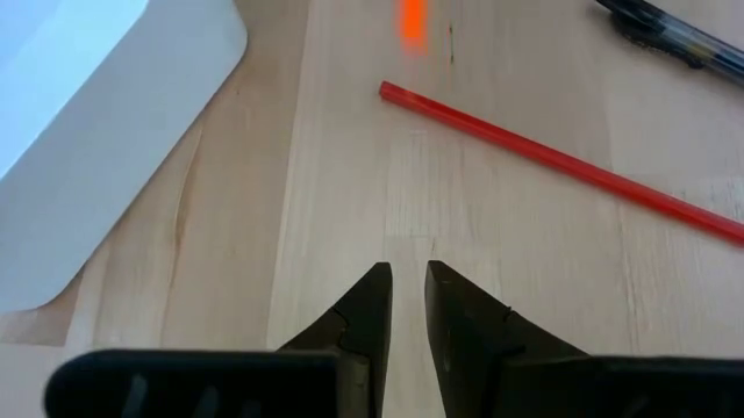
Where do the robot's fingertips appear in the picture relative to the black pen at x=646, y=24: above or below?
Below.
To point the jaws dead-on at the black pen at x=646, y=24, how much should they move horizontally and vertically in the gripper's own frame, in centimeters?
right: 11; up: 8
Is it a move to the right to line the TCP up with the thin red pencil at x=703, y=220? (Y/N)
Y.
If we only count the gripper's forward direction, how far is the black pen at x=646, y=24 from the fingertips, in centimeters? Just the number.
8
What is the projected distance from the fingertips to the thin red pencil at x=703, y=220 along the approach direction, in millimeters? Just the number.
38
